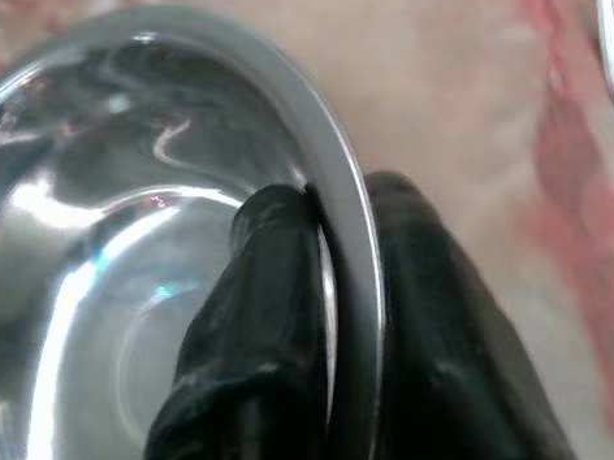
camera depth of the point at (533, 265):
11.7 cm
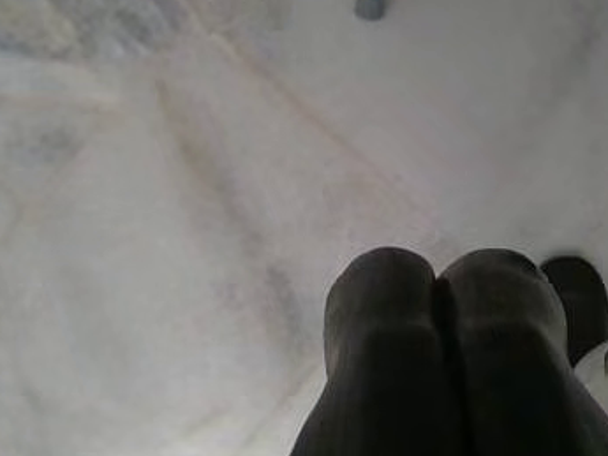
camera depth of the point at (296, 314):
64.4 cm
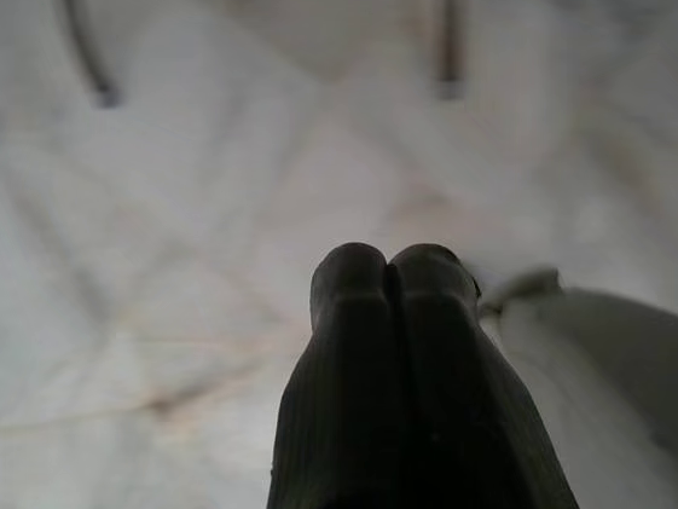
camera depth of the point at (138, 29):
71.0 cm
